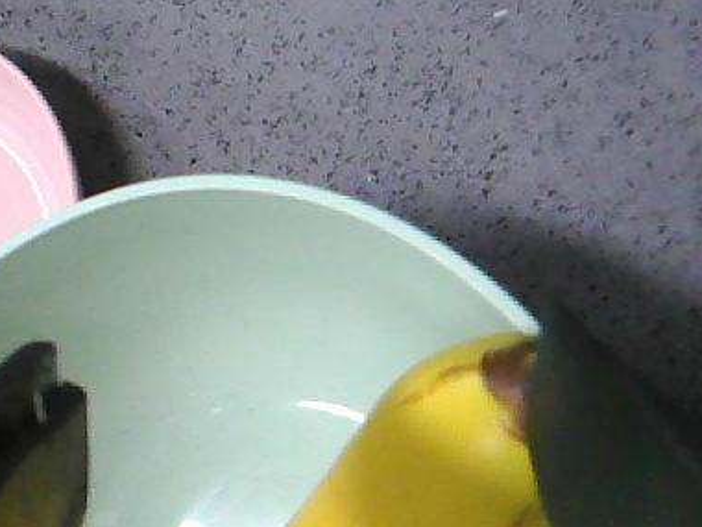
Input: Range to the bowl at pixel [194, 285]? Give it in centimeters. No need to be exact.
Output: 23 centimeters
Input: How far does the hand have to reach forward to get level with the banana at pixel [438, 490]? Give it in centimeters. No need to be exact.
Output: 2 centimeters
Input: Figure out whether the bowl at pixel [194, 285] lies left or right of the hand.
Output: Left
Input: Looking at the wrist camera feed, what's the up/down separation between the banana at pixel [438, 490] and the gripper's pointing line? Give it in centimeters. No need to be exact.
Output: Down 3 centimeters
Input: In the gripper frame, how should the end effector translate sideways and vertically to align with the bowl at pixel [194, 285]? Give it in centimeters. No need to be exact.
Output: Left 3 centimeters and down 4 centimeters
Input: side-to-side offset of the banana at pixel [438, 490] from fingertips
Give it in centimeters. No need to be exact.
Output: Right 2 centimeters
